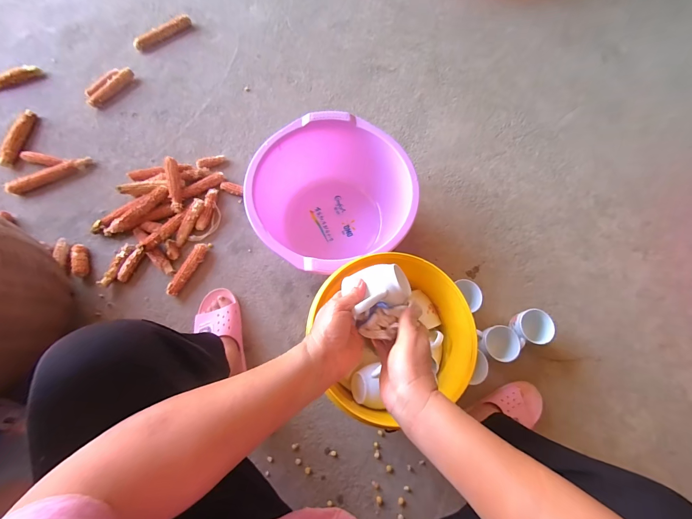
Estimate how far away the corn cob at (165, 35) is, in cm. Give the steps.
Opposite edges: (135, 48), (190, 18)
Real size ≈ 20.8 cm
Apparent size = √((190 - 135)² + (48 - 18)²) = 63 px
Focal length ≈ 290 px
Depth = focal length × real size / apparent size = 290 × 20.8 / 63 = 95.7 cm
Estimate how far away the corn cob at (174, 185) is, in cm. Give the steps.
Opposite edges: (169, 156), (178, 212)
Real size ≈ 14.9 cm
Apparent size = √((178 - 169)² + (212 - 156)²) = 57 px
Depth = focal length × real size / apparent size = 290 × 14.9 / 57 = 75.8 cm
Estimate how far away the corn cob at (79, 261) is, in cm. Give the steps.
Opposite edges: (80, 243), (80, 278)
Real size ≈ 8.5 cm
Apparent size = 278 - 243 = 35 px
Depth = focal length × real size / apparent size = 290 × 8.5 / 35 = 70.4 cm
